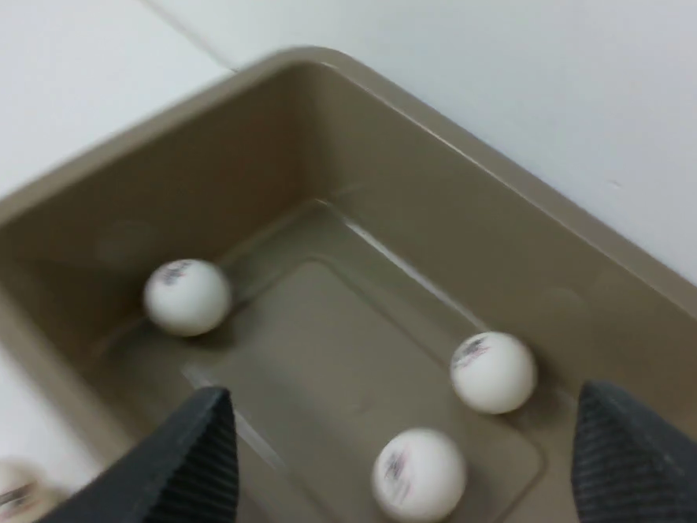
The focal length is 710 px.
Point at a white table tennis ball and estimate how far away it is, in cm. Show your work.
Position in the image: (418, 474)
Edge pixels: (372, 475), (465, 475)
Apparent size = 465 - 372 = 93 px
Physical size ≈ 4.1 cm
Distance = focal length · physical size / apparent size = 710 · 4.1 / 93 = 31.3 cm
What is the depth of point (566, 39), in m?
0.294
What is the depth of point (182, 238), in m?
0.387
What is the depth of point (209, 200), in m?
0.390
